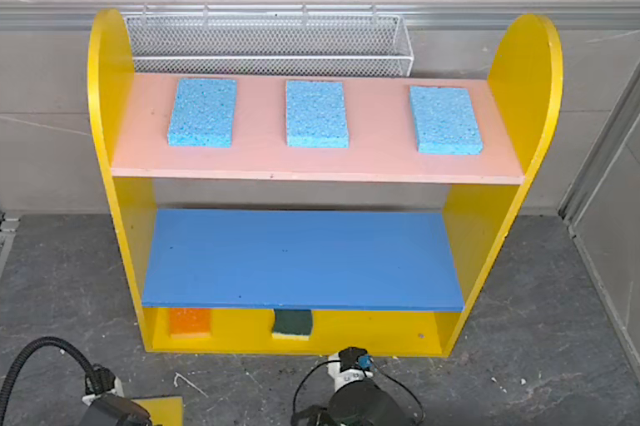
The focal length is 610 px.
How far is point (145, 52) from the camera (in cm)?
99.5
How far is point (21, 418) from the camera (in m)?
0.955
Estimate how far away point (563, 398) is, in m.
0.977
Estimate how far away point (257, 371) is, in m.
1.006
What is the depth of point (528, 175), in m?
0.708
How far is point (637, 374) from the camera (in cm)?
105.9
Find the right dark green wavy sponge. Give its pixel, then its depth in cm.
(287, 320), 102.9 cm
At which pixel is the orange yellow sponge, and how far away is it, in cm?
(186, 321), 104.3 cm
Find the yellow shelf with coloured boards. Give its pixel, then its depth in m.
(374, 208), 1.265 m
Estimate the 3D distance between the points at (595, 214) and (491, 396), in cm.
49.3
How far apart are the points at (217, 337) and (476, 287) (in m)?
0.424
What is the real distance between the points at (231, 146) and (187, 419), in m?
0.445
